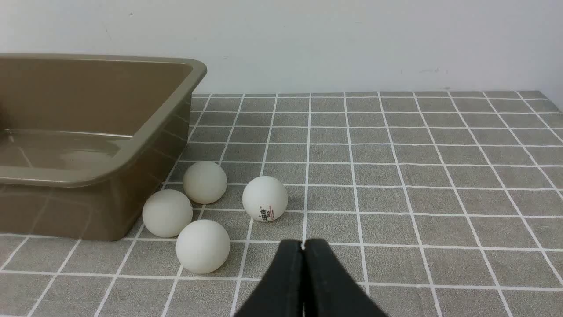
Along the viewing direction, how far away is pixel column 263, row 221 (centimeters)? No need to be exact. 34 centimeters
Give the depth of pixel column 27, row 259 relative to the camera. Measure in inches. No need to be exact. 13 inches
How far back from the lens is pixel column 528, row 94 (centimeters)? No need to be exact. 56 centimeters
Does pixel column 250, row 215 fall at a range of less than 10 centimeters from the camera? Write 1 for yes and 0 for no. 0
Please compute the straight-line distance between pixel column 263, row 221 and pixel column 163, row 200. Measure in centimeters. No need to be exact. 9 centimeters
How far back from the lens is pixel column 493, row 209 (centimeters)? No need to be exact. 36 centimeters
